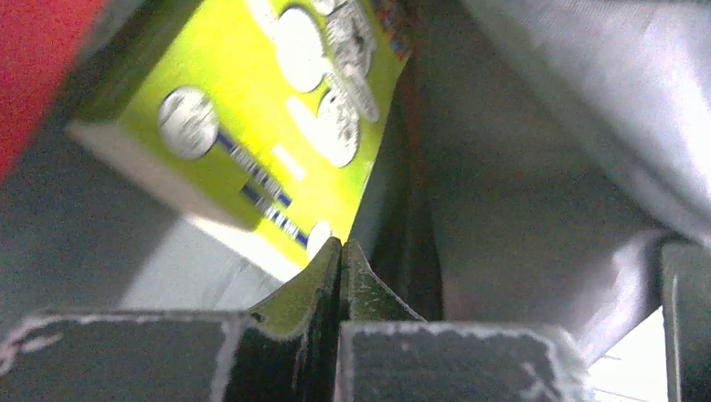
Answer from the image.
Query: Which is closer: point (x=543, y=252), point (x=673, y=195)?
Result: Point (x=673, y=195).
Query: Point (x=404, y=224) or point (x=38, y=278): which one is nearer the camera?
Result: Point (x=38, y=278).
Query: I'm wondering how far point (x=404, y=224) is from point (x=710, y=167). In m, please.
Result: 0.210 m.
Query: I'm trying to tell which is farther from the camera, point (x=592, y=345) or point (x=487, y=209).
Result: Point (x=487, y=209).
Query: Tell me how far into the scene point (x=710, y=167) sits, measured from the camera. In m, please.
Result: 0.113 m.
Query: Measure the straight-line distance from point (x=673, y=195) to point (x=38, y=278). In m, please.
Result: 0.201 m.
